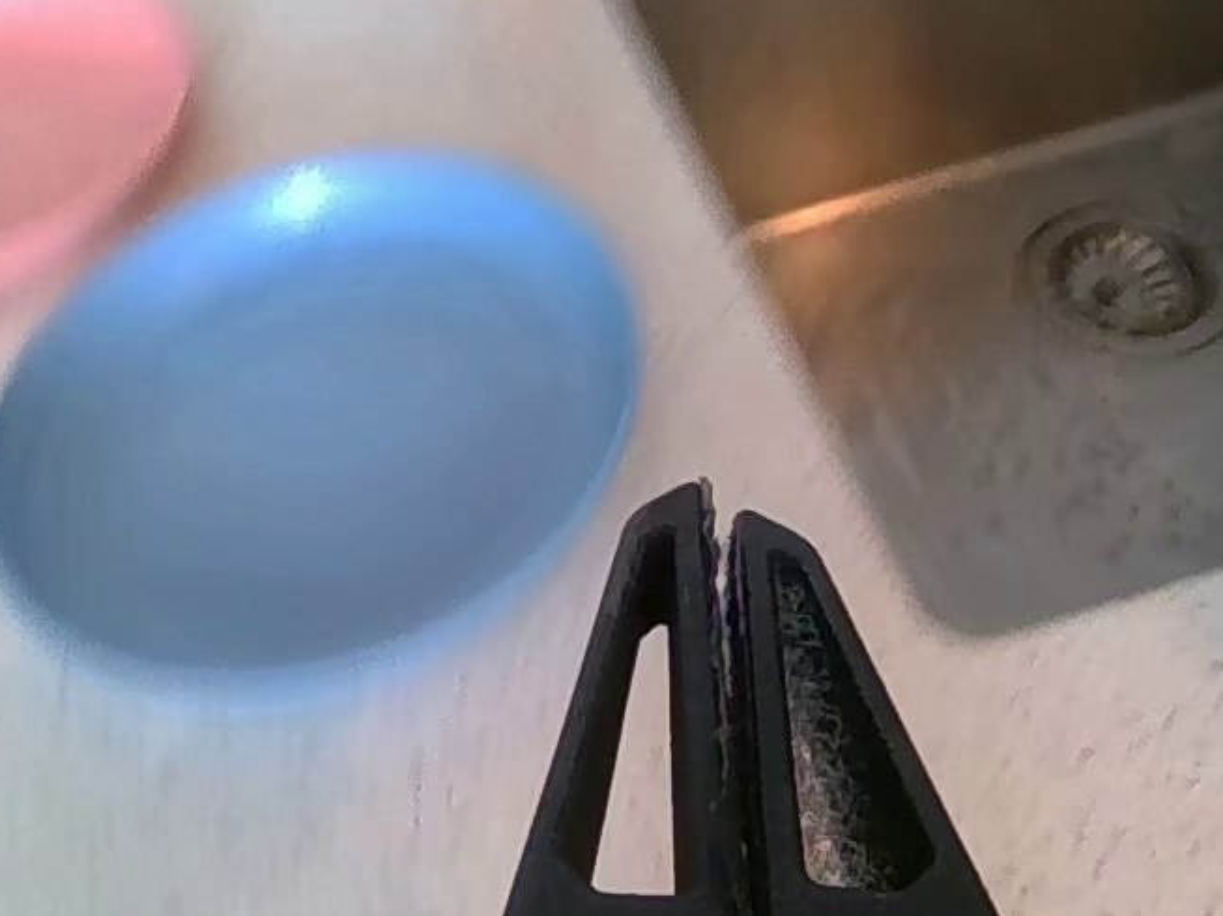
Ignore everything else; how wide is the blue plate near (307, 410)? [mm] I'd put it at 200 millimeters.
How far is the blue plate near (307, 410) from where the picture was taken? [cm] The blue plate near (307, 410) sits about 39.2 centimeters away.
